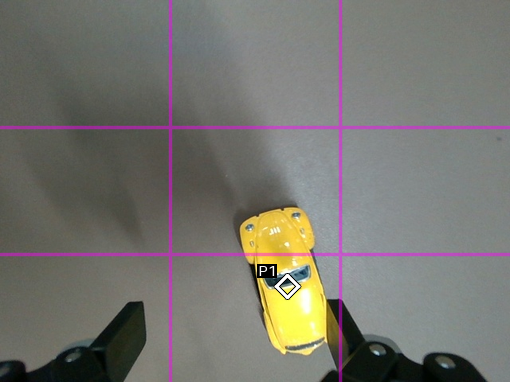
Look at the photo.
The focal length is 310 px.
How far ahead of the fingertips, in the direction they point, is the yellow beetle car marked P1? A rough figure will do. Roughly 15 millimetres.
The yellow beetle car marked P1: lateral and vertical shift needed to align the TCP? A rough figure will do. Right: 29 millimetres / up: 3 millimetres.
